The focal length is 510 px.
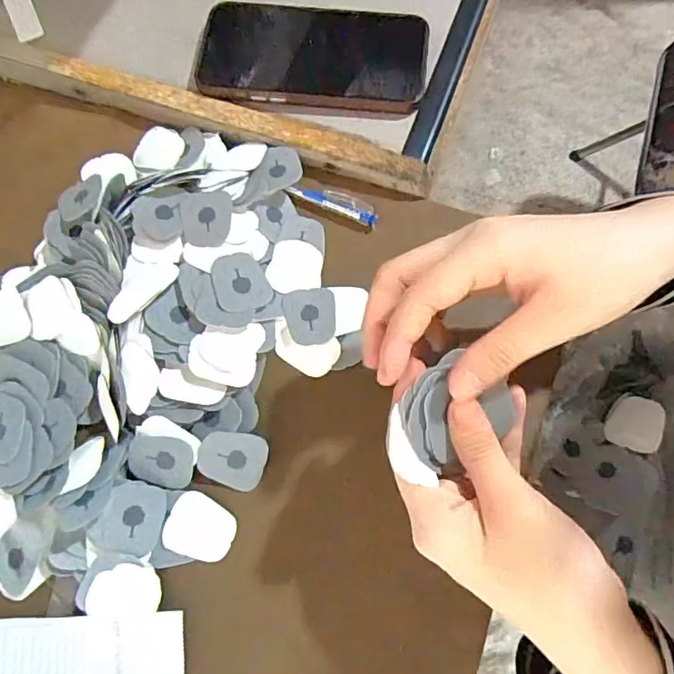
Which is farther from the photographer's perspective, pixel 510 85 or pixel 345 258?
pixel 510 85

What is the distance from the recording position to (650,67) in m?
1.228

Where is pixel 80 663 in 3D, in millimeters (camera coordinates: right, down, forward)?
(-140, 179, 279)

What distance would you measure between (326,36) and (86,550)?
14.95 inches

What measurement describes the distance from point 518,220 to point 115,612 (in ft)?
0.968

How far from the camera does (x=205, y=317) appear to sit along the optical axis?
0.301m

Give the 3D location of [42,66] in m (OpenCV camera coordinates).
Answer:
(-0.219, -0.201, 0.378)

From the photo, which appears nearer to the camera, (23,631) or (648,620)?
(648,620)

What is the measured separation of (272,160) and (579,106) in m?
1.160

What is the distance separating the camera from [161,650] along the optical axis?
0.904ft

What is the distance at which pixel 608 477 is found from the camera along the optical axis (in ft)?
1.134

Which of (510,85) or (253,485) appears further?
(510,85)

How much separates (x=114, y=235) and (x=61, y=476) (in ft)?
0.480

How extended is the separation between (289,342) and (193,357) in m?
0.061

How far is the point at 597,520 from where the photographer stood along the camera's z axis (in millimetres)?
338

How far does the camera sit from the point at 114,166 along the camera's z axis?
352mm

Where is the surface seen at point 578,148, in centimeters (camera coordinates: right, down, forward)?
(56.4, -44.1, 118.9)

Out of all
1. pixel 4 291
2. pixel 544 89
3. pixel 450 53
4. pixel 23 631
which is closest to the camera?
pixel 23 631

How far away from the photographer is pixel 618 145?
1133 mm

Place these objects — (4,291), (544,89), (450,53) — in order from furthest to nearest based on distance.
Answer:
(544,89)
(450,53)
(4,291)

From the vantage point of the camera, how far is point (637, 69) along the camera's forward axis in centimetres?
123.5

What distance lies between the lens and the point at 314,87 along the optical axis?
1.296ft

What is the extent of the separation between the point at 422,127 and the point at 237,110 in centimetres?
13.0
